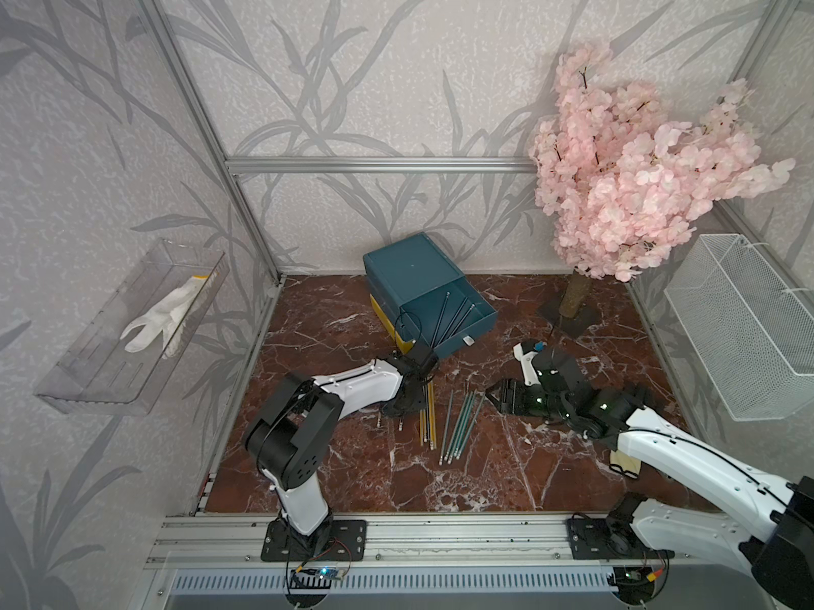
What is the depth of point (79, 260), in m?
0.60
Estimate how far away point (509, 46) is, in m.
0.79
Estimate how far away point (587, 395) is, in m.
0.61
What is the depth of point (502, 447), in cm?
87.8
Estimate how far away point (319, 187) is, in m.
1.03
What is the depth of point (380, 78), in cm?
82.7
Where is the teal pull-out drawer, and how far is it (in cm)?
(446, 317), 92.5 cm
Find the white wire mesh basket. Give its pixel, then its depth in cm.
(767, 361), 62.4 cm
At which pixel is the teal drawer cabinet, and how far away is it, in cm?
(401, 271), 93.5 cm
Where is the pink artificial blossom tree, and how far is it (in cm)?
(622, 180), 62.2 cm
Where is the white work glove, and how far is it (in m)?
(169, 317), 0.648 m
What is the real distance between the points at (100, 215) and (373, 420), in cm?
66.2
